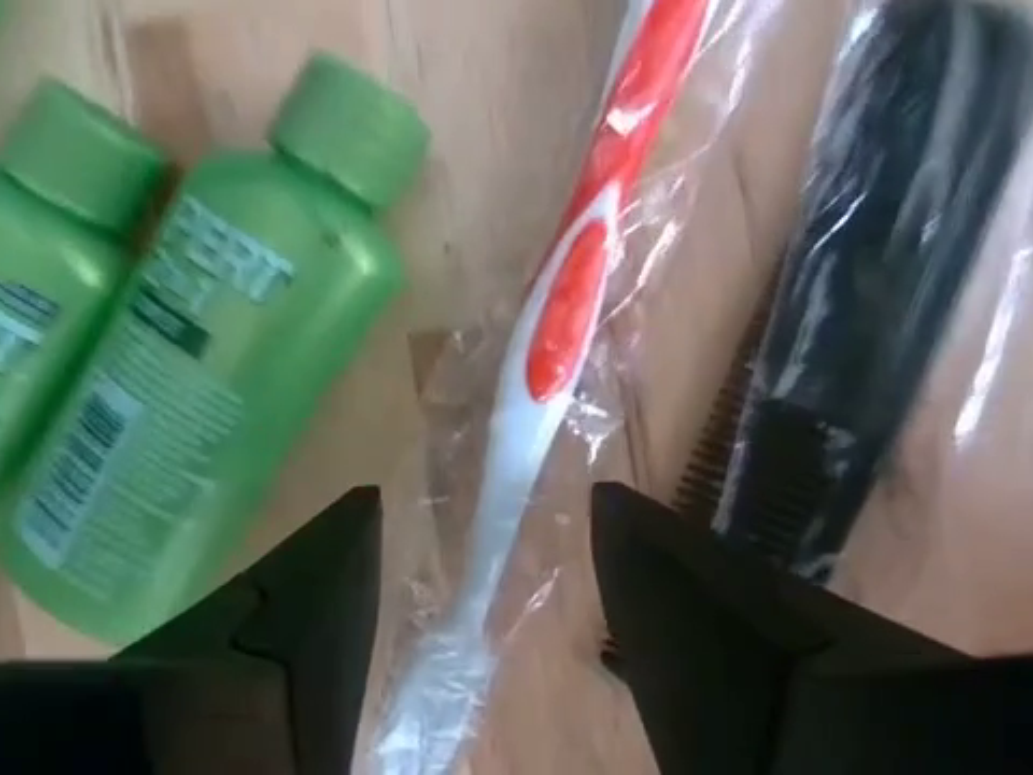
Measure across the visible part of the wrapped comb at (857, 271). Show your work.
Actual size ≈ 2.8 cm
Opposite edges: (790, 244), (951, 311)
Size in the image = √((951 - 790)² + (311 - 244)²) = 174 px
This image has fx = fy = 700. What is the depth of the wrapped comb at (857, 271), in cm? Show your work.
Distance from the camera = focal length · actual size / size in the image = 700 · 2.8 / 174 = 11.3 cm
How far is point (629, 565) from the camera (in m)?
0.089
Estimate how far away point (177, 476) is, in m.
0.103
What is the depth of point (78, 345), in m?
0.111
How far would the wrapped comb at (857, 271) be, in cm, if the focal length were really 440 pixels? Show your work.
Distance from the camera = focal length · actual size / size in the image = 440 · 2.8 / 174 = 7.1 cm
